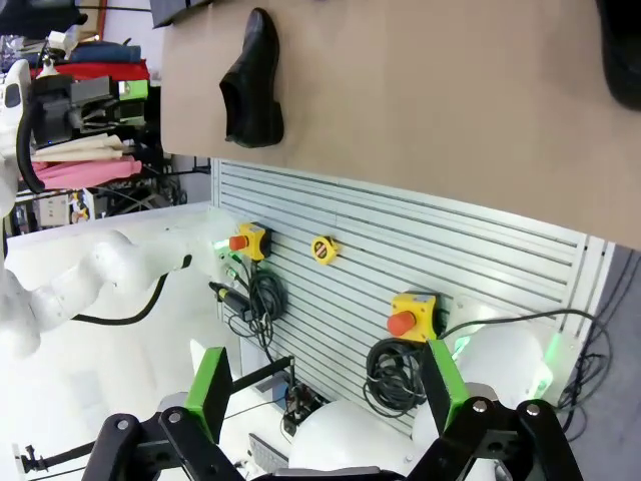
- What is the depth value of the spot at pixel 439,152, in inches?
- roughly 17.3 in
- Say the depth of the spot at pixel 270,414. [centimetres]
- roughly 104.4 cm
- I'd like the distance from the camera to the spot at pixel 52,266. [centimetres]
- roughly 151.2 cm
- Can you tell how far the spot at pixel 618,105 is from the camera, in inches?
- roughly 10.5 in
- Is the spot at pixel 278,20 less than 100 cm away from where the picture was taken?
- yes
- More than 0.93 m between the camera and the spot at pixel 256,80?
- no
